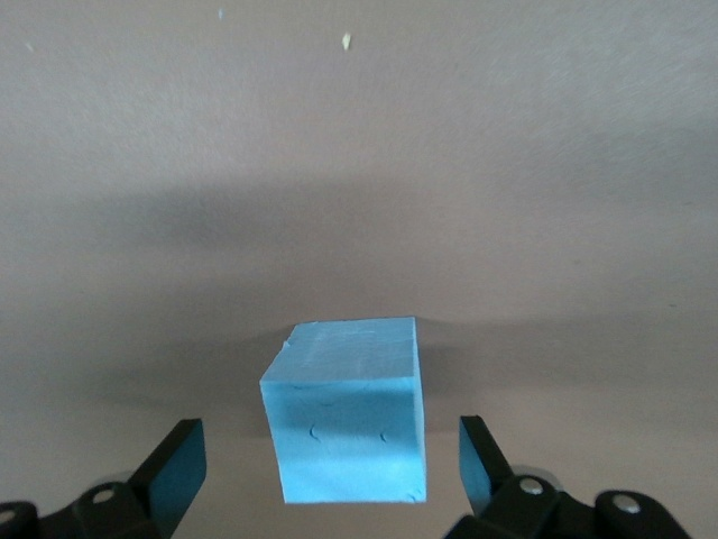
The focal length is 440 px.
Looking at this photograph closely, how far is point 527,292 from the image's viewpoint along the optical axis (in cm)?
20.9

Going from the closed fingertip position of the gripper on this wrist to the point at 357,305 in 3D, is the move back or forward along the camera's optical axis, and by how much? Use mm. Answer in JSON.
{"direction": "forward", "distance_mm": 59}

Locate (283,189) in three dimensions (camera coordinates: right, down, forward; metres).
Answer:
(-0.038, -0.040, 0.210)

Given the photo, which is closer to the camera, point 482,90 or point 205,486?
point 482,90

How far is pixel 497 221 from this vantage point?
0.202 meters

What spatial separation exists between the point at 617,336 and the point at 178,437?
198 mm

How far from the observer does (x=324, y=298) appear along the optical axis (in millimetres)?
223

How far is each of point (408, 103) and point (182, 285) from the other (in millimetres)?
148

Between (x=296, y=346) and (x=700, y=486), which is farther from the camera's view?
(x=700, y=486)

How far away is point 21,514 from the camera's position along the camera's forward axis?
9.8 cm

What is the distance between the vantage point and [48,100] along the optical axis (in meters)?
0.212

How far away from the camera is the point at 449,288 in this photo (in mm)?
214

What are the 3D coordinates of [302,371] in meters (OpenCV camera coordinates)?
(-0.023, 0.038, 0.164)

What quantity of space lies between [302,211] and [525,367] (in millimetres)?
137

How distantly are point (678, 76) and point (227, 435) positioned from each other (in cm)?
28.5

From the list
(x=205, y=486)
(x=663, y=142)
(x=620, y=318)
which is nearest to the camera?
(x=663, y=142)

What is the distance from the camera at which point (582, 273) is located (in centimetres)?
20.4

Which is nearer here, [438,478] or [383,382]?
[383,382]

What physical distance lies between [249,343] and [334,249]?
0.236ft

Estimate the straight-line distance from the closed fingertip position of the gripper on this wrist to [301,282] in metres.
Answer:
0.082

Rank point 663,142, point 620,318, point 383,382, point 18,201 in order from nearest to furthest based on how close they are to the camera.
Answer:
point 383,382
point 663,142
point 620,318
point 18,201

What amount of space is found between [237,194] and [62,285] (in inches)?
4.69

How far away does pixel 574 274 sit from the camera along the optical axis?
0.670 ft

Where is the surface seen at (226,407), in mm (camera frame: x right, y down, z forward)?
(-78, 78, 250)

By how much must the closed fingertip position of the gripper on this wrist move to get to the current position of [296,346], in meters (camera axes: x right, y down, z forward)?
(-0.018, -0.027, 0.028)

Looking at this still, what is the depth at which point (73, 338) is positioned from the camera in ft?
0.819

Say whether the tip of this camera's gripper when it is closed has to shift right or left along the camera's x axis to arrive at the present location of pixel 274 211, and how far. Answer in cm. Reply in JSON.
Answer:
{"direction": "left", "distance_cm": 3.2}
